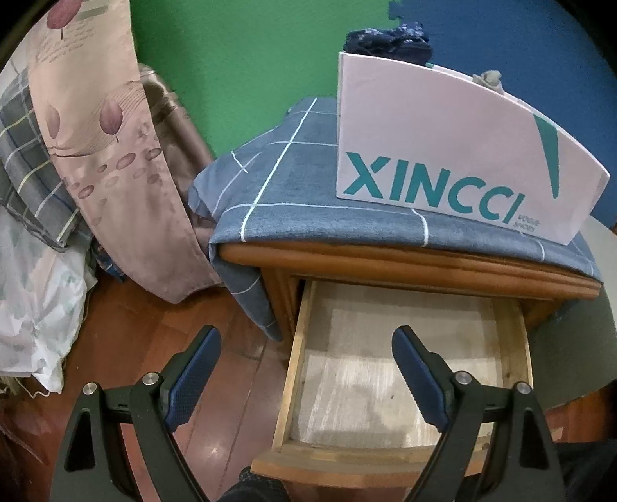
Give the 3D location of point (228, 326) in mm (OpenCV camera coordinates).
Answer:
(-225, 211, 628)

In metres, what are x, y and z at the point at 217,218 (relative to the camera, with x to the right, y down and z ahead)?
(-0.186, -0.068, 0.470)

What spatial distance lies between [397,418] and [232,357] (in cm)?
45.3

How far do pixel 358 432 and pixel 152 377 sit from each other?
0.30 m

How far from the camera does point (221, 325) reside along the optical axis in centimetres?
62.8

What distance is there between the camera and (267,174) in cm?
22.1

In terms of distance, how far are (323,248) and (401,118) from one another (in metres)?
0.11

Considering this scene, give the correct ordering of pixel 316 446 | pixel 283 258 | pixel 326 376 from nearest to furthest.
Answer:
pixel 283 258
pixel 316 446
pixel 326 376

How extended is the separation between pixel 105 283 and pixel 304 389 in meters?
0.93

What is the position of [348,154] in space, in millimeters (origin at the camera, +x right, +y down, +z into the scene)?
(29, -71, 165)

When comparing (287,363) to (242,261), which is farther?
(287,363)

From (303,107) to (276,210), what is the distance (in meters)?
0.29

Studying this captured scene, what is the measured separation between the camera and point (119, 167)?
39.8cm

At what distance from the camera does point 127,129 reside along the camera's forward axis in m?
0.37

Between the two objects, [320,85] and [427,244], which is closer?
[427,244]

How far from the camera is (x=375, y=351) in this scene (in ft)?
1.07

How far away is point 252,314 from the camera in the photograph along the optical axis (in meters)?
0.32

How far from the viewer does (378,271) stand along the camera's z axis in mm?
171

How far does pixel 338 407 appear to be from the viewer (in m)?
0.28

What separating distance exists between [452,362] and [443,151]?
32.3 centimetres

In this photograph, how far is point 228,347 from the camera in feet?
1.93

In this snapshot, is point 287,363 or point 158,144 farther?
point 287,363

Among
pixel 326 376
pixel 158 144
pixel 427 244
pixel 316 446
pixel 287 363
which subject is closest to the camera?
pixel 427 244
